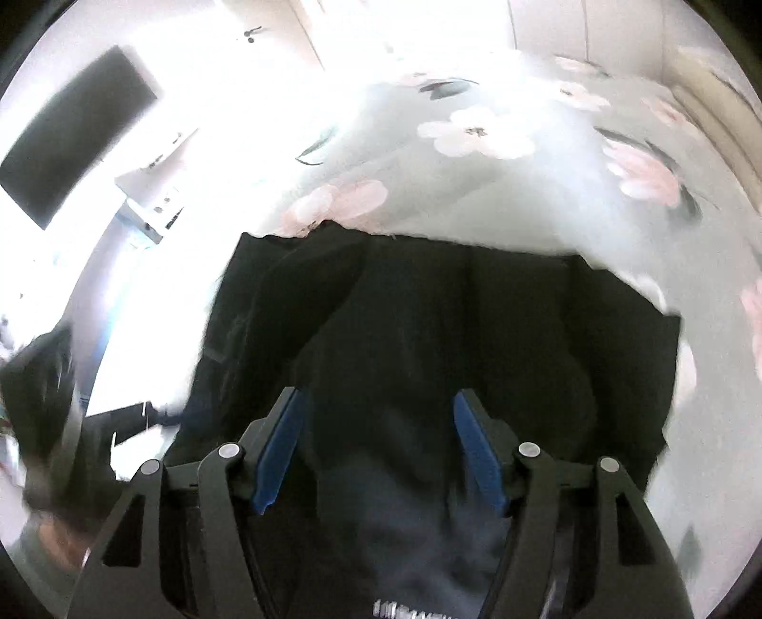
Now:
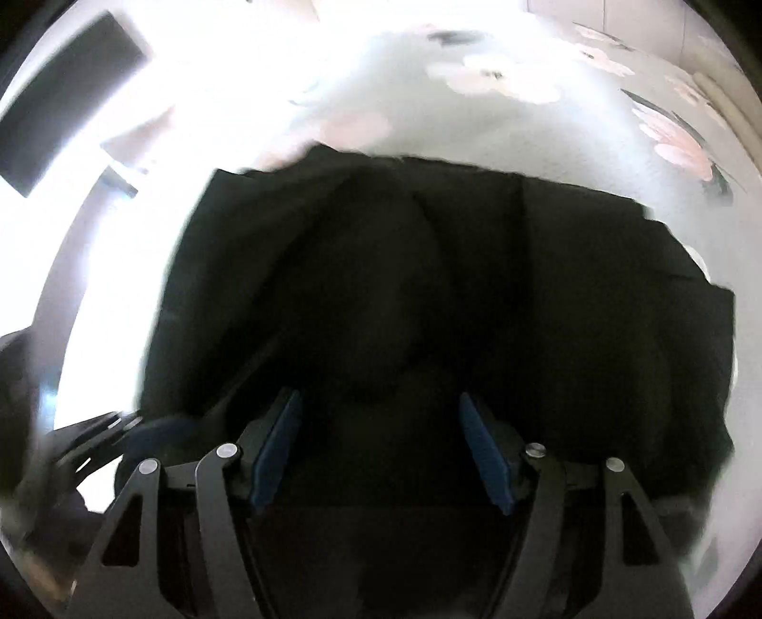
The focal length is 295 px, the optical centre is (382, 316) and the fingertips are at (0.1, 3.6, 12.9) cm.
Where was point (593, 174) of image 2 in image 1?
[557, 225]
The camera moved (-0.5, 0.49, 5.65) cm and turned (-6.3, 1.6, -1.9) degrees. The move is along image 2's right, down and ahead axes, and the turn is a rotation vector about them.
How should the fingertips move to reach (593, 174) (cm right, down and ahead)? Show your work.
Match in image 1: (557, 225)
Lens distortion: too large to triangulate
Depth ≈ 15.7 cm
Right of the camera ≈ 15.6 cm
Down from the camera ≈ -10.5 cm
From the fingertips = (right, down, depth) − fingertips = (15.6, -10.5, 15.7) − (0.1, 3.6, 12.9) = (15.5, -14.1, 2.8) cm
Between the fingers? no
